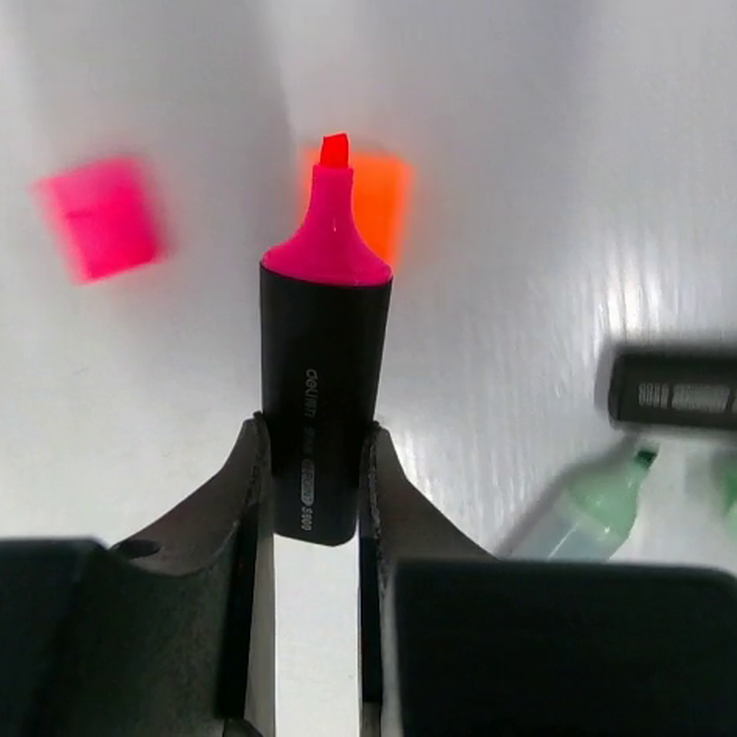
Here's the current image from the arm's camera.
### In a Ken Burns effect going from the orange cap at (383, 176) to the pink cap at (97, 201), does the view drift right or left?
left

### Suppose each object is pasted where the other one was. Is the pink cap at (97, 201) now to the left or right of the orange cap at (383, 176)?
right

